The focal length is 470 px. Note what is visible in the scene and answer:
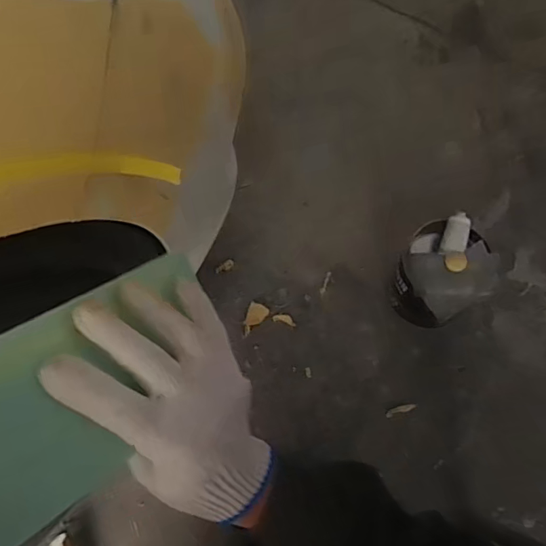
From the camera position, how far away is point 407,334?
35.86 inches

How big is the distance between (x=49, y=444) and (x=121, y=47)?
12.07 inches

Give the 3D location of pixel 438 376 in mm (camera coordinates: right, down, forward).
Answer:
(301, 191, 890)

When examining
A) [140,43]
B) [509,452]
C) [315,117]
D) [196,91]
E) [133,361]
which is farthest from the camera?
[315,117]

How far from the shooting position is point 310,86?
961 mm

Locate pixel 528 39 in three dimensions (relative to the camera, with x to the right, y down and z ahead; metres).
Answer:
(0.597, -0.547, 1.163)

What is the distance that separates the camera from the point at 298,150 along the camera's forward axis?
1008 millimetres

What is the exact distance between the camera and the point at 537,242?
1.11 metres

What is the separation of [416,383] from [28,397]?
0.76 metres

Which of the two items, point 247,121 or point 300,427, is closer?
point 300,427

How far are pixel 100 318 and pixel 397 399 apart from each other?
0.72 m

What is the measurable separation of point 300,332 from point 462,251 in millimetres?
318

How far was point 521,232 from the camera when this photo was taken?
1139mm

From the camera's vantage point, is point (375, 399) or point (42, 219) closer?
point (42, 219)

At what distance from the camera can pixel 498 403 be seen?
2.863 ft

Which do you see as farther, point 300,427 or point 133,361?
point 300,427

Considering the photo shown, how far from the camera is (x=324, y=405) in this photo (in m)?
0.85

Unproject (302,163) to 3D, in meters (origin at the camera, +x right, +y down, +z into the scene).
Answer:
(0.060, -0.232, 1.010)

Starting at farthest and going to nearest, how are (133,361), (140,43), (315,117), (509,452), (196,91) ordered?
(315,117) > (509,452) > (196,91) > (140,43) > (133,361)

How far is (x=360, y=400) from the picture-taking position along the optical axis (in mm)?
864

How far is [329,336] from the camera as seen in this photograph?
0.91m

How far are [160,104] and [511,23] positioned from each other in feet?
3.67

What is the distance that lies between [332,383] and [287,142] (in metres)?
0.51
